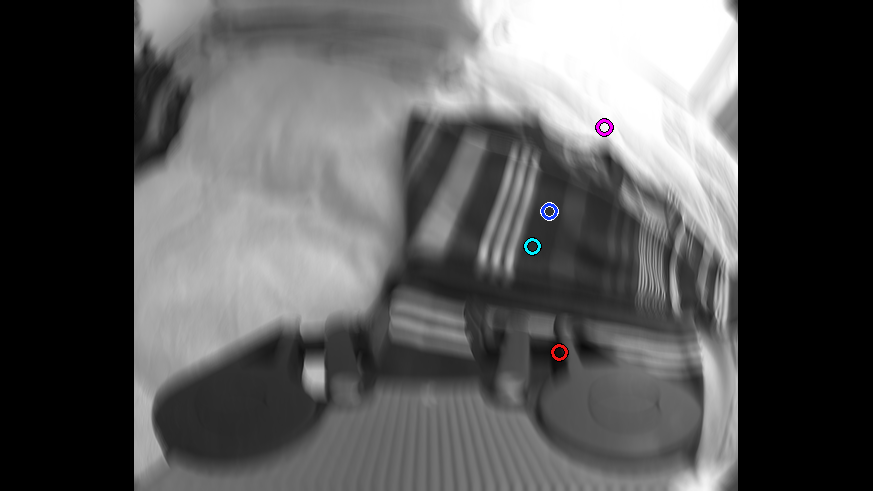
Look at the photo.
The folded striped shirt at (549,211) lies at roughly 29 cm from the camera.
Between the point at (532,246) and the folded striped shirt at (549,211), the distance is 5 cm.
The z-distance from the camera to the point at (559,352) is 8 cm.
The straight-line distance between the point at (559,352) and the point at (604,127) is 53 cm.
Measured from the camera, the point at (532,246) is 27 cm away.
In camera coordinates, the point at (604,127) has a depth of 44 cm.
